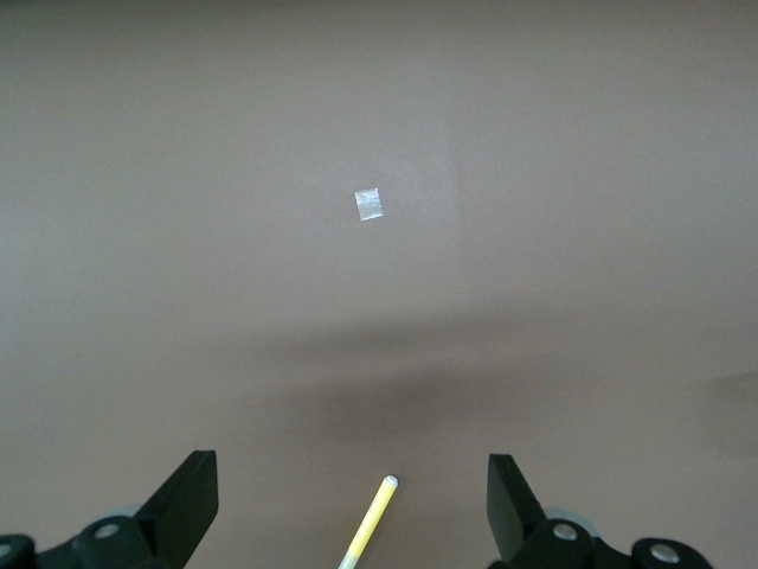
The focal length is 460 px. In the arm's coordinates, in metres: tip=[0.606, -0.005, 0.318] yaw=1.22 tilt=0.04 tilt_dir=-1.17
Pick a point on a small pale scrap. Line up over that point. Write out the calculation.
Small pale scrap: pixel (367, 198)
Spot straight below the gripper: (381, 313)
Error right in the picture ≈ -0.012 m
Error up in the picture ≈ 0.120 m
Picture right, in the arm's axes = (cos(yaw), sin(yaw)) = (cos(1.22), sin(1.22)) = (0.344, 0.939)
Picture up, in the arm's axes = (-sin(yaw), cos(yaw)) = (-0.939, 0.344)
Move = error right × picture right + error up × picture up = -0.012 × (0.344, 0.939) + 0.120 × (-0.939, 0.344) = (-0.117, 0.030) m
New position = tip + move = (0.606, -0.005) + (-0.117, 0.030) = (0.489, 0.025) m
Distance to move = √((-0.117)² + 0.030²) = 0.121 m
Lined up before the move (within 0.02 m)? 0.121 ≥ 0.02, so no
